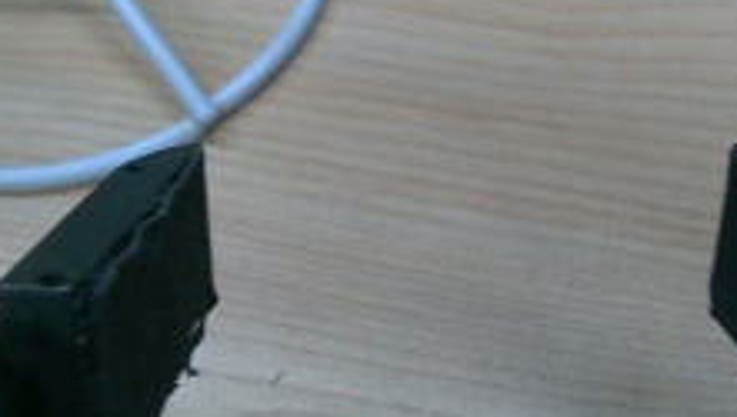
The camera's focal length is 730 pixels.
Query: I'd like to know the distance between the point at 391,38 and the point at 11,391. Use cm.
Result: 13.4 centimeters.
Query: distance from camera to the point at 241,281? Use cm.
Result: 15.2 centimeters.
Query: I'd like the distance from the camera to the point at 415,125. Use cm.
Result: 16.7 centimeters.
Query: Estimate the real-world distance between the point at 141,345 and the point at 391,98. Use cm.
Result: 10.7 centimeters.
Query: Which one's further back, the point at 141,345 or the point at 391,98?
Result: The point at 391,98.
